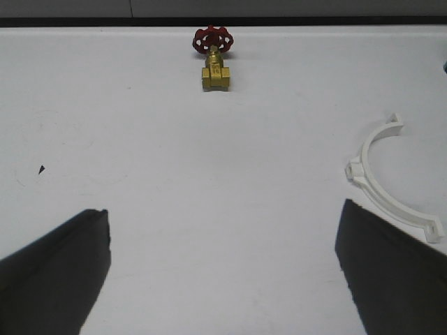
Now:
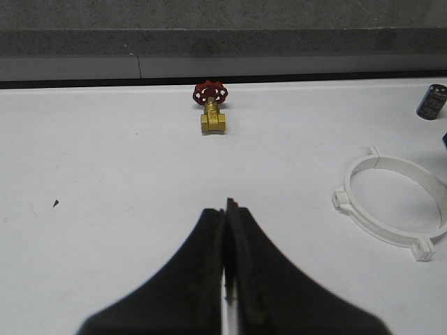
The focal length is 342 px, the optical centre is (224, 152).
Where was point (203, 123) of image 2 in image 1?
[204, 78]
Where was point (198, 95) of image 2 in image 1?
[198, 42]
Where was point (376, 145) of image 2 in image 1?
[396, 107]
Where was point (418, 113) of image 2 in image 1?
[445, 69]
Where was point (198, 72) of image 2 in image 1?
[198, 11]
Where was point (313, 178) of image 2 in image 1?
[326, 145]
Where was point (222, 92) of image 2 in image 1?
[226, 39]
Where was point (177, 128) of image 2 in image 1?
[174, 82]
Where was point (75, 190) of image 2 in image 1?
[62, 154]
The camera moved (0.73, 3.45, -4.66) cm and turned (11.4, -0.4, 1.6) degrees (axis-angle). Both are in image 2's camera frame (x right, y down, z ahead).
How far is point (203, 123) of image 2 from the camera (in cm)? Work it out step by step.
Match in image 1: (204, 78)
Lens distortion: small
Corrected for the turn = (204, 78) rotated by (-11.4, 0.4, -1.6) degrees = (206, 148)
Parallax in y = 148 - 123 = 25 px
Pixels from centre = 148 - 152 = -4 px
Depth = (focal length * move down - pixels from centre * move ahead) / parallax = (342 * 3.45 - (-4) * (-4.66)) / 25 = (1179.9 - 18.64) / 25 = 1161.26 / 25 = 46.5 cm
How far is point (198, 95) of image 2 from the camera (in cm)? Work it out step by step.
Match in image 1: (198, 42)
Lens distortion: small
Corrected for the turn = (198, 42) rotated by (-11.4, 0.4, -1.6) degrees = (199, 114)
Parallax in y = 114 - 95 = 19 px
Pixels from centre = 114 - 152 = -38 px
Depth = (focal length * move down - pixels from centre * move ahead) / parallax = (342 * 3.45 - (-38) * (-4.66)) / 19 = (1179.9 - 177.08) / 19 = 1002.82 / 19 = 52.8 cm
